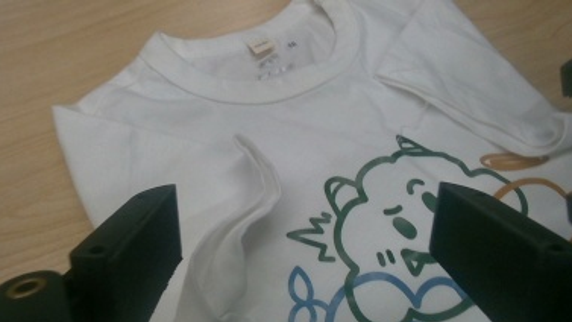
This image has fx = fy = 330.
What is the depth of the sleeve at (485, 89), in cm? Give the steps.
Physical span: about 13.4 cm
Endpoints: (402, 31), (569, 148)
Span in pixels = sqrt((569 - 402)^2 + (148 - 31)^2) = 204 px
Distance = focal length * physical span / span in pixels = 330 * 13.4 / 204 = 21.7 cm
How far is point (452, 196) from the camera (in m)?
0.088
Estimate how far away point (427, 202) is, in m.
0.180
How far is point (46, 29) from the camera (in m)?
0.215
